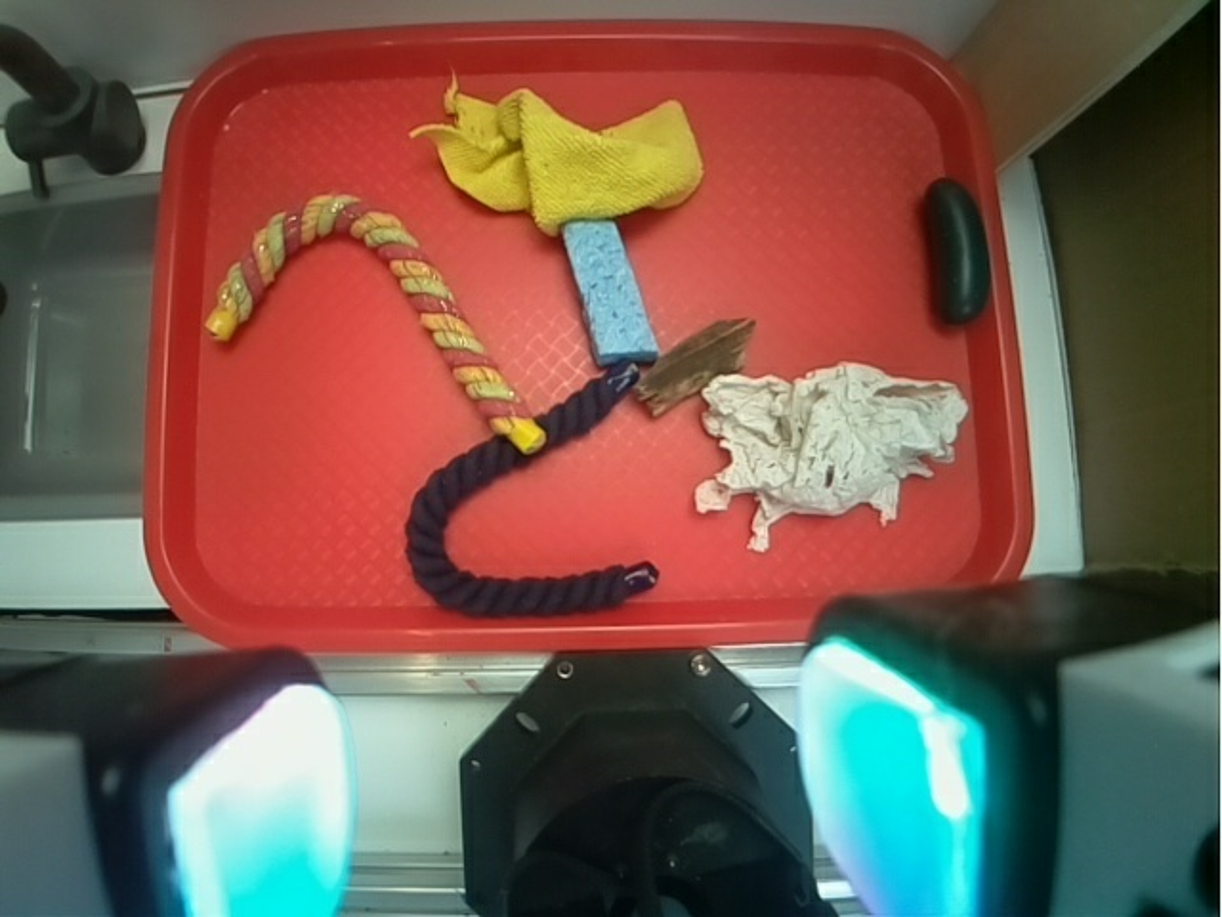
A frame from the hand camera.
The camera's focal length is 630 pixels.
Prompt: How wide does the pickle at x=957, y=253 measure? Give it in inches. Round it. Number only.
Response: 1

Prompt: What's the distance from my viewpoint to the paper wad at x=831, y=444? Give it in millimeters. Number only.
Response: 261

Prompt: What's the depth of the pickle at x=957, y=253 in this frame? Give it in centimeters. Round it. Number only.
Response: 28

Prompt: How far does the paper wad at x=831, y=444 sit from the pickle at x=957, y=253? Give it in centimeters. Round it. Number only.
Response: 12

